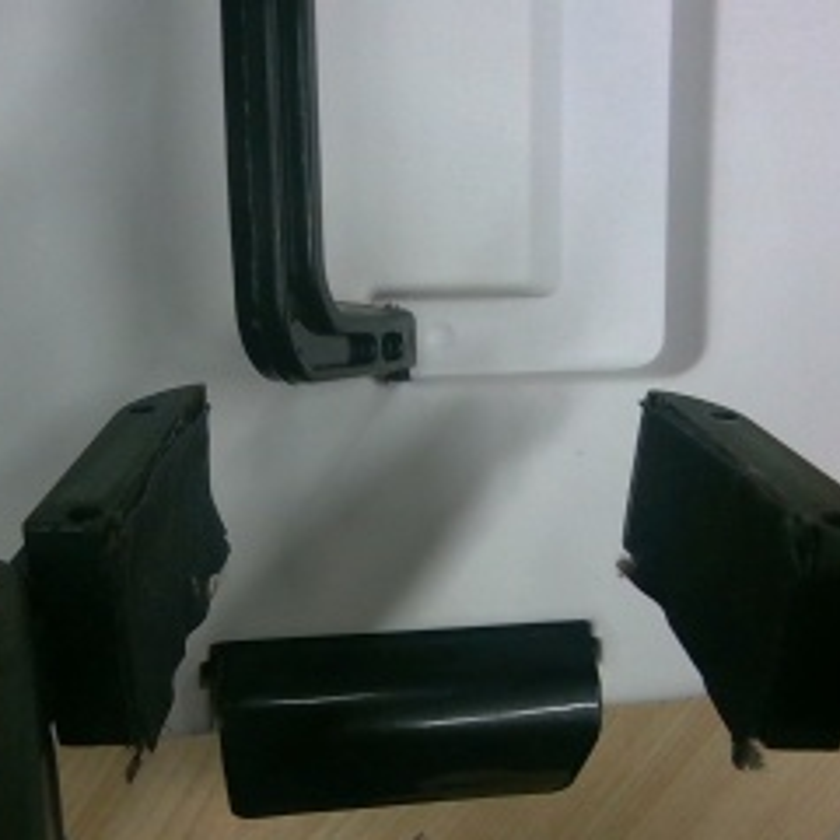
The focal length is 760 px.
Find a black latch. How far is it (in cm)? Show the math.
Location: (400, 719)
Edge pixels: (219, 731), (599, 706)
Span in pixels = sqrt((599 - 219)^2 + (731 - 706)^2) = 381 px
Physical span: about 6.8 cm
Depth = focal length * physical span / span in pixels = 760 * 6.8 / 381 = 13.6 cm
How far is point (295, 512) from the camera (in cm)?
13.8
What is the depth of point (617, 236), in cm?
13.7
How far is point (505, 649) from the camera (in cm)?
13.9
